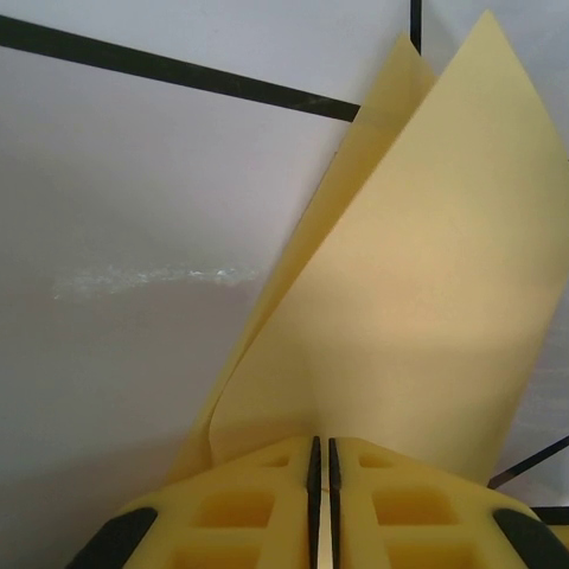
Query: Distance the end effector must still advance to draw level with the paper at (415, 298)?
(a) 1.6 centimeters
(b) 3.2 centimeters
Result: b
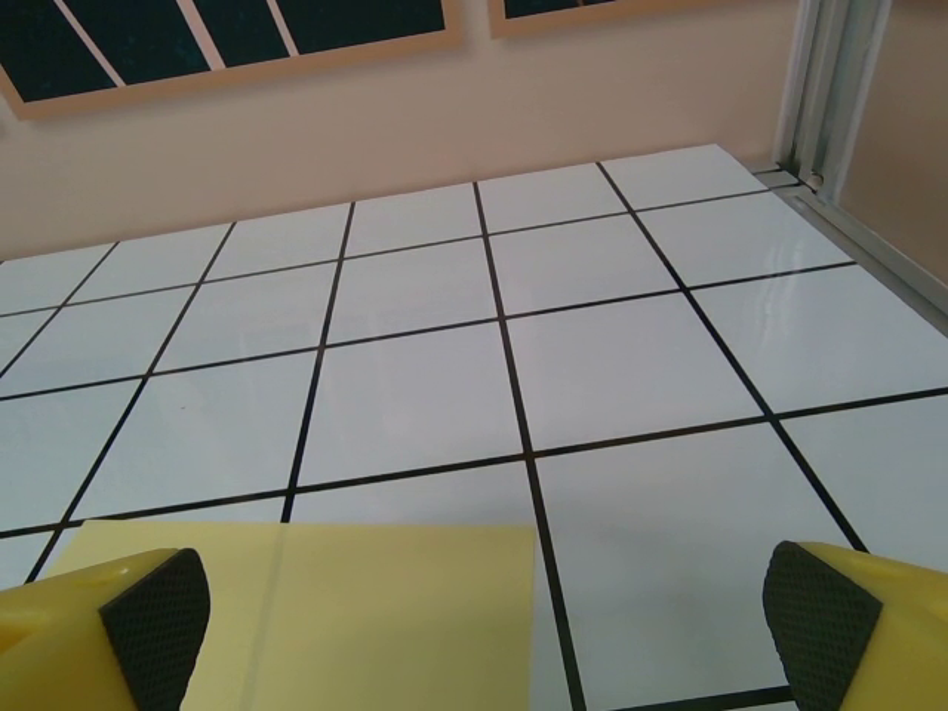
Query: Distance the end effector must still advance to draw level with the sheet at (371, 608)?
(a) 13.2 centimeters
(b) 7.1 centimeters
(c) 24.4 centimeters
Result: b
